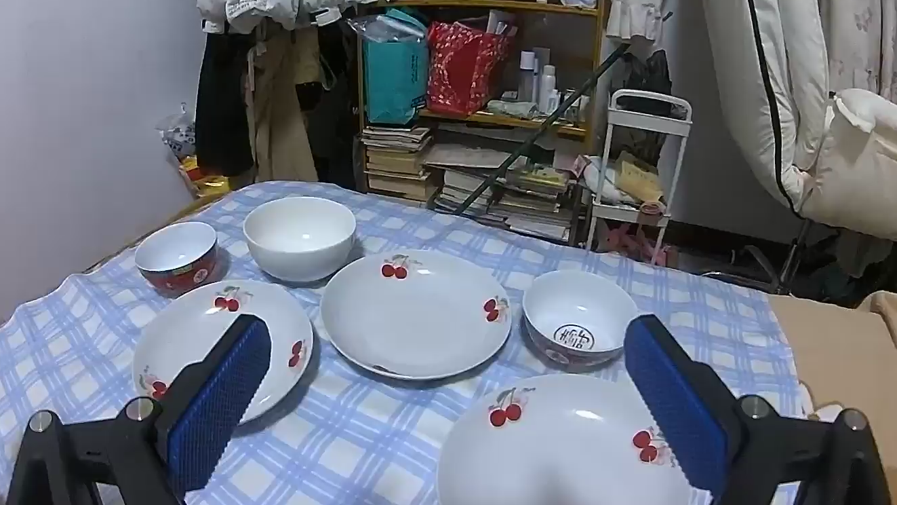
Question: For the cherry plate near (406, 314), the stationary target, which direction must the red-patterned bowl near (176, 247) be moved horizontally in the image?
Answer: right

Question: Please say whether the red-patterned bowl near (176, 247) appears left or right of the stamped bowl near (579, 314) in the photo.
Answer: left

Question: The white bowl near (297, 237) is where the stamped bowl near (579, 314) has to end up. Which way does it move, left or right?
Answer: left

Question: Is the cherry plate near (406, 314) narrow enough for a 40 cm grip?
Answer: yes

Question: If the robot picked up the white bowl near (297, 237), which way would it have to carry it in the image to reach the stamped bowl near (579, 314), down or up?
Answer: down

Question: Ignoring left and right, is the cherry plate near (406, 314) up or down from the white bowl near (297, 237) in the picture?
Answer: down

